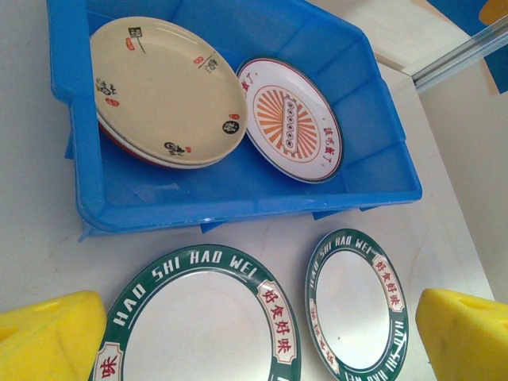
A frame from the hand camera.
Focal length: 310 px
Approach-axis distance from fingertips to the orange sunburst plate at pixel column 290, row 118, please. Answer: Around 33.7 cm to go.
whats the distance to the cream plate at pixel column 162, row 87 from the gripper fingers Answer: Looks like 25.3 cm.
Tell me which way, left or right, the TCP should go for the orange sunburst plate at pixel column 290, row 118. Answer: Right.
